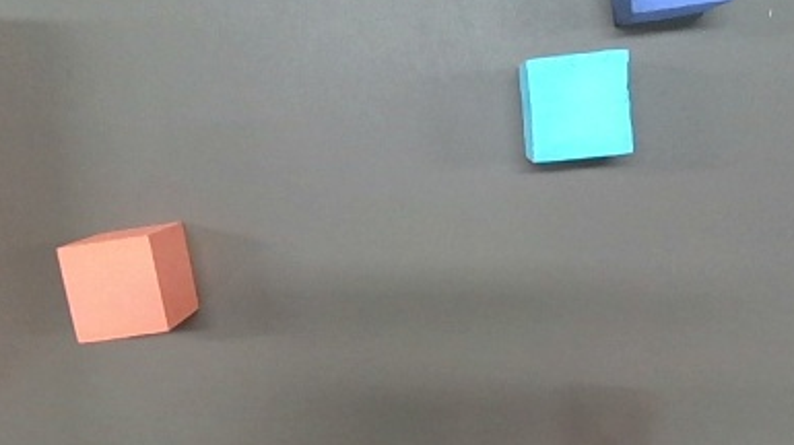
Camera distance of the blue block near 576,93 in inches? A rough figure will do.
About 18in.
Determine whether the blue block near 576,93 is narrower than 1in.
No.
